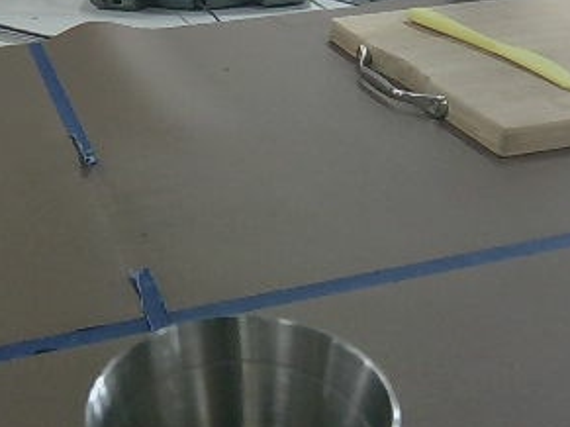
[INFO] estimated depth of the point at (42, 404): 31.8 cm
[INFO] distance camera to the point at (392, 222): 43.8 cm
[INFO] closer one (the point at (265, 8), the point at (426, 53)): The point at (426, 53)
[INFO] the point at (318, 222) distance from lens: 43.7 cm
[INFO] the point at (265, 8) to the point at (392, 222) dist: 77.7 cm
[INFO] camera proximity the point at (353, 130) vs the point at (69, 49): The point at (353, 130)
